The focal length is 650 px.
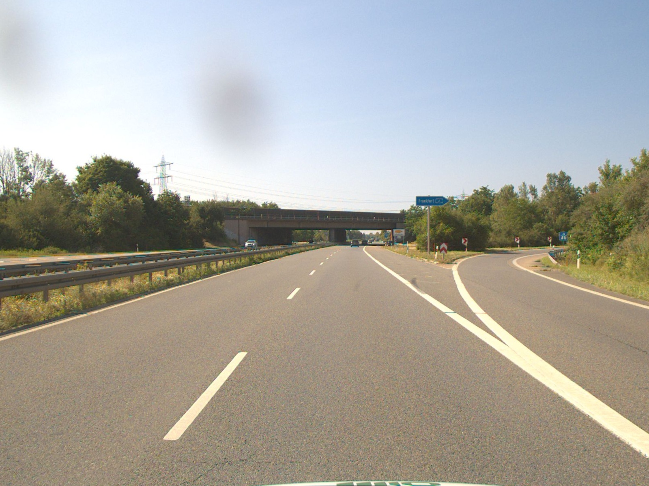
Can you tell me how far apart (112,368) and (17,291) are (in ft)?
19.1

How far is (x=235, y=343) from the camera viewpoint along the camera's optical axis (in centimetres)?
959

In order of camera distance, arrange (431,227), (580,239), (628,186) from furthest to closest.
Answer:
(431,227)
(580,239)
(628,186)

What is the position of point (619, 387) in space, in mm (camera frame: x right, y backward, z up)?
(3127, -6817, -1462)

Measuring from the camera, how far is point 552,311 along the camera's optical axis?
1422 centimetres

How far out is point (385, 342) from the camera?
987 centimetres

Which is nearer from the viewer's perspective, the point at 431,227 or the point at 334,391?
the point at 334,391

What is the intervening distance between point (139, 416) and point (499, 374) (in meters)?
4.00

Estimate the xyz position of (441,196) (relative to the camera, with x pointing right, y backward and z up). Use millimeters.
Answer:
(11872, -66208, 4549)

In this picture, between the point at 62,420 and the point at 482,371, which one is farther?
the point at 482,371

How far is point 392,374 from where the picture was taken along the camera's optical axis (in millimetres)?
7540

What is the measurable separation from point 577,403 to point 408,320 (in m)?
6.44

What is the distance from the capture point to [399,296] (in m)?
18.0

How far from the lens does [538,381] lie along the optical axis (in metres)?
7.14

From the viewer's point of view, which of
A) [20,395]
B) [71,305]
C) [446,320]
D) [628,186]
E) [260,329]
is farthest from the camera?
[628,186]

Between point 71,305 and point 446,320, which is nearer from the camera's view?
point 446,320

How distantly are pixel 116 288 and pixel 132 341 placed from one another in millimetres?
8642

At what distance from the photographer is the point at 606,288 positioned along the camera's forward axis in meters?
22.2

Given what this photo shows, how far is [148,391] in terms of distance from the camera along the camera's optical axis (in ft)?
21.8

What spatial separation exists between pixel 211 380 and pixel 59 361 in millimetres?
2240

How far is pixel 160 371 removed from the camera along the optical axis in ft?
25.1

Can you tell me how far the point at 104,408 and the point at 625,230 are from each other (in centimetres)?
4200

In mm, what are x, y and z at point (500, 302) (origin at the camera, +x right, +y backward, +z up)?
(4438, -16341, -1432)
